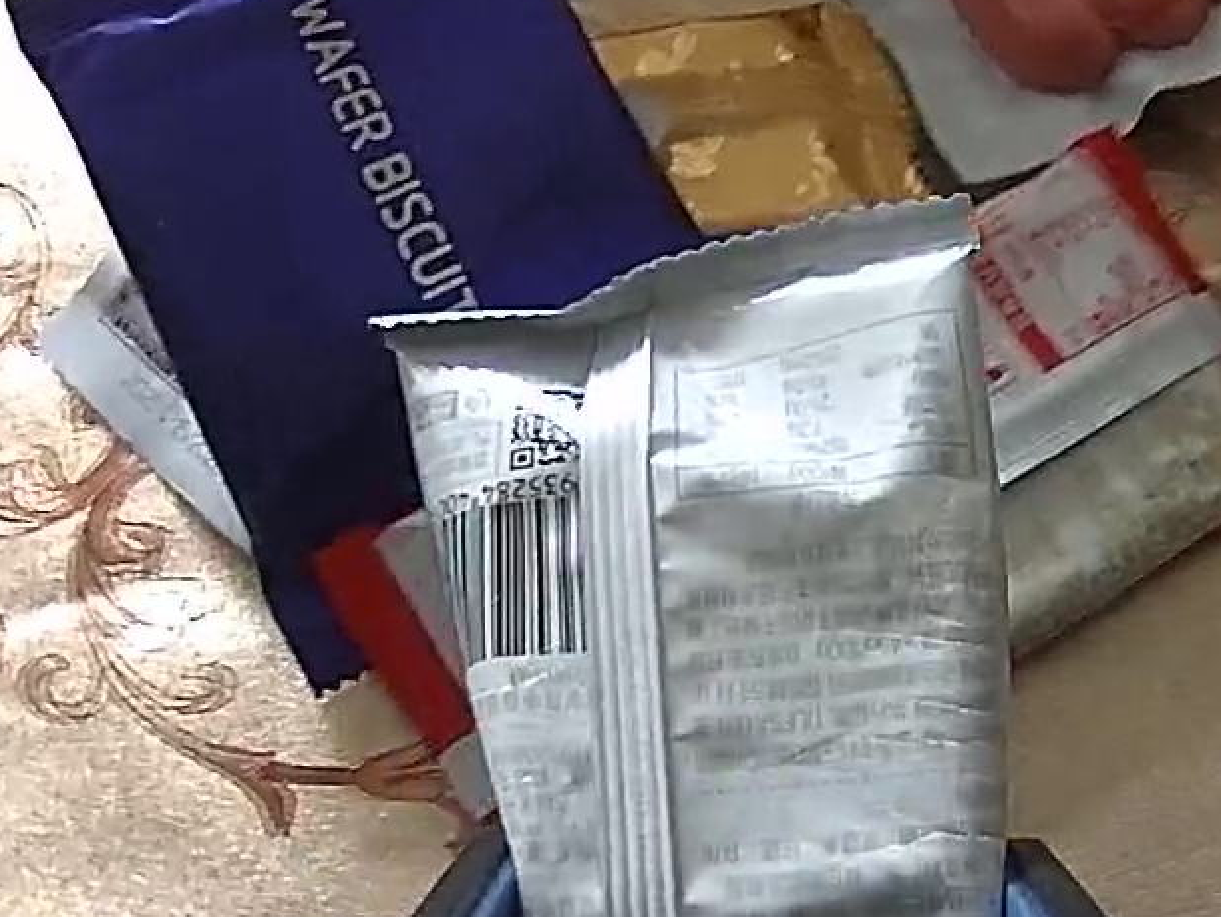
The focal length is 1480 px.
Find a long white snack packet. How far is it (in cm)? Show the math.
Location: (706, 494)
Edge pixels: (493, 781), (1004, 733)
Apparent size = √((1004 − 493)² + (781 − 733)²) = 513 px
True size ≈ 4.9 cm
Depth = focal length × true size ÷ apparent size = 1480 × 4.9 ÷ 513 = 14.1 cm
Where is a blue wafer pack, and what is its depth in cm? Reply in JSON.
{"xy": [343, 98], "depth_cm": 18.5}
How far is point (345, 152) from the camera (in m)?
0.184
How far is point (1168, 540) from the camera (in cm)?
20.2
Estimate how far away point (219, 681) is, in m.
0.184
